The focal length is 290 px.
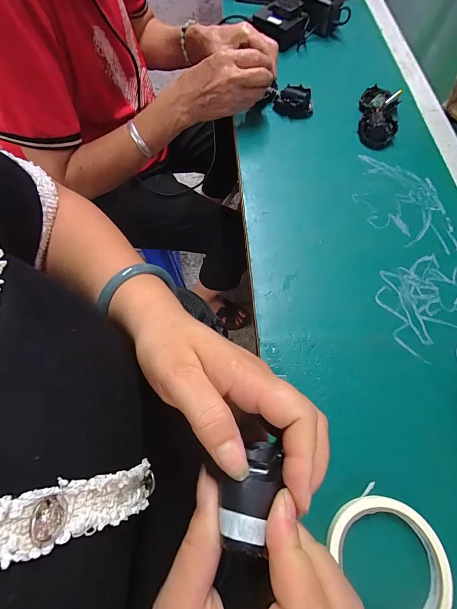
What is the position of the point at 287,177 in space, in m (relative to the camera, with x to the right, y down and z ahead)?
(0.081, -0.174, 0.401)

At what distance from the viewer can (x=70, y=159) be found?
0.432 m

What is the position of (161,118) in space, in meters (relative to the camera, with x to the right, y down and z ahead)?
(-0.097, -0.270, 0.425)

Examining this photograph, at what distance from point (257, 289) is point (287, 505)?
22.4 cm

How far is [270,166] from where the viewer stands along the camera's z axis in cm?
41.1

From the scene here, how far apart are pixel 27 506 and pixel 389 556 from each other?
27.6 centimetres

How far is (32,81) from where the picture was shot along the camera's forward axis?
37.8cm

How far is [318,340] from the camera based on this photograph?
1.032 feet

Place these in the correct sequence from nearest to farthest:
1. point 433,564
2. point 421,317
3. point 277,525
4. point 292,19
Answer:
1. point 277,525
2. point 433,564
3. point 421,317
4. point 292,19

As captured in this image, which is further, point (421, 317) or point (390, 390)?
point (421, 317)

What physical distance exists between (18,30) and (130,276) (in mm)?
374

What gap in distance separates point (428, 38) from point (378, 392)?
119.4 cm

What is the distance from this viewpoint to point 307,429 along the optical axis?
151 millimetres

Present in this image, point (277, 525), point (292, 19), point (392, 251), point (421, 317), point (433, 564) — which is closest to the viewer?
point (277, 525)

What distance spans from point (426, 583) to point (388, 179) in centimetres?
43.3

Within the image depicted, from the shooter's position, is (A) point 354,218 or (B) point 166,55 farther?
(B) point 166,55

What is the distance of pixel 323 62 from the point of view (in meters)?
0.497

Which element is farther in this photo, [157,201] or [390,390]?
[157,201]

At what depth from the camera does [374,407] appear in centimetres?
28.8

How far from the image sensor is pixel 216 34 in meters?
0.452

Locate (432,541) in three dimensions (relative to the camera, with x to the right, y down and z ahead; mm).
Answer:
(165, 192, 237)

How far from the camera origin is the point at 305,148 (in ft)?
1.388

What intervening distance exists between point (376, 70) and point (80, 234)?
20.54 inches
